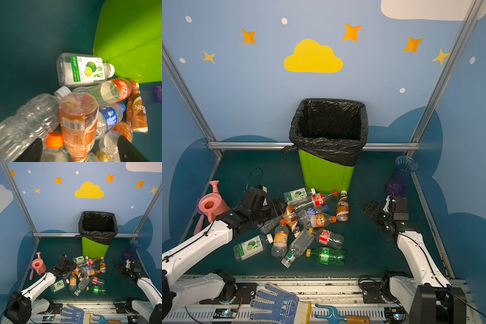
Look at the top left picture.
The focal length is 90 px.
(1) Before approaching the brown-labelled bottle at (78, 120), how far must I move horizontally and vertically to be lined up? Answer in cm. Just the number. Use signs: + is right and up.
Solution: (0.1, 0.4)
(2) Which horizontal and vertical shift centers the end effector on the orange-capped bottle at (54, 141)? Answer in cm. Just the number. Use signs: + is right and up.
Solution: (-4.0, -5.6)
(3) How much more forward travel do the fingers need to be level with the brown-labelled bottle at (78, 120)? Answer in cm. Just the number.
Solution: 2.1
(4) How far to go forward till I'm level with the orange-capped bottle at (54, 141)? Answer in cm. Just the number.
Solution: 3.8
